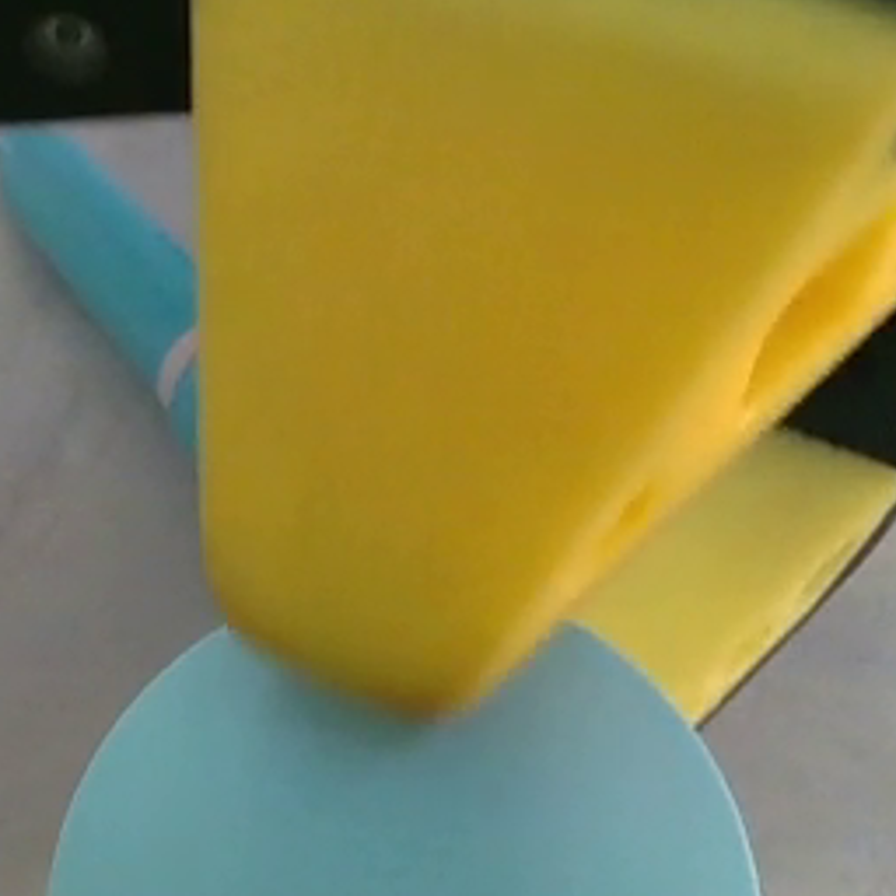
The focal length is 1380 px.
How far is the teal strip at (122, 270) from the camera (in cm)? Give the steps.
Actual size ≈ 3.5 cm
Edge pixels: (78, 304), (170, 234)
Size in the image = √((170 - 78)² + (304 - 234)²) = 116 px
Depth = focal length × actual size / size in the image = 1380 × 3.5 / 116 = 41.6 cm
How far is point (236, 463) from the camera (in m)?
0.068
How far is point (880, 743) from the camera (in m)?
0.319
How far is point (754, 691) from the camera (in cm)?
32.9
